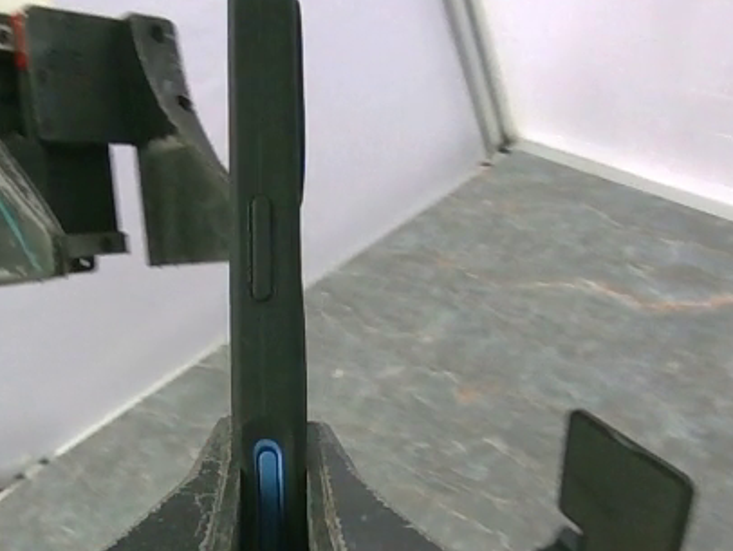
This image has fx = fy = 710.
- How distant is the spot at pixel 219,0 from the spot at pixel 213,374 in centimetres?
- I get 36.5 cm.
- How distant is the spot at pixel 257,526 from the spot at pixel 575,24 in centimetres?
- I get 69.2 cm.
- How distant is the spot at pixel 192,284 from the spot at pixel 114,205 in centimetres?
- I get 50.0 cm.
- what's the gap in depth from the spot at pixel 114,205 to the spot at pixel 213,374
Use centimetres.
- Depth difference is 41.2 cm.
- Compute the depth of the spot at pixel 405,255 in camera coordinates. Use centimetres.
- The depth is 74.7 cm.
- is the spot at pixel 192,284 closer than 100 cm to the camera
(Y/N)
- Y
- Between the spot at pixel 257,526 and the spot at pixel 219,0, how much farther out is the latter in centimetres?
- 58.7 cm more distance.
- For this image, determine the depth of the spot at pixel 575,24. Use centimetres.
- Depth: 70.5 cm.
